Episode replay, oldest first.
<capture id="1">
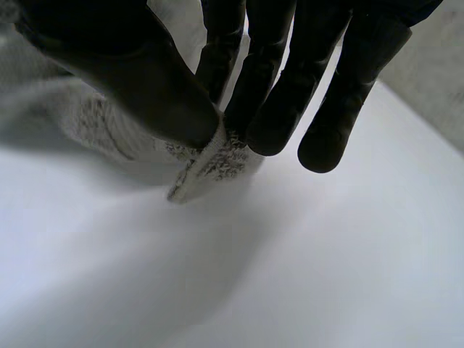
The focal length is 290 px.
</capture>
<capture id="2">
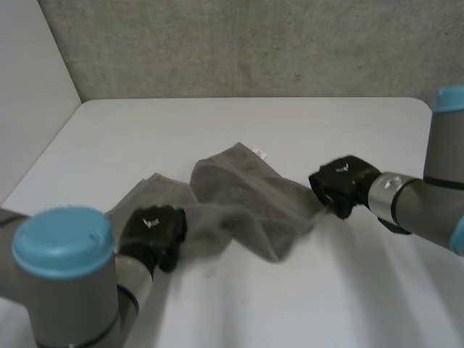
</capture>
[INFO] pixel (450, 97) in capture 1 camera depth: 51.7 cm
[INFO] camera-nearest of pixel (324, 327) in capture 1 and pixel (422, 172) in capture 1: pixel (324, 327) in capture 1
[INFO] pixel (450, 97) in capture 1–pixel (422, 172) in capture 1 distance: 21.9 cm
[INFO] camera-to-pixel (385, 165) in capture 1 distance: 36.9 cm
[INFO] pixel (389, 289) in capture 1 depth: 24.7 cm
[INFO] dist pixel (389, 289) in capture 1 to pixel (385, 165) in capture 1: 17.6 cm
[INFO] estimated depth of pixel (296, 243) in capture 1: 24.7 cm
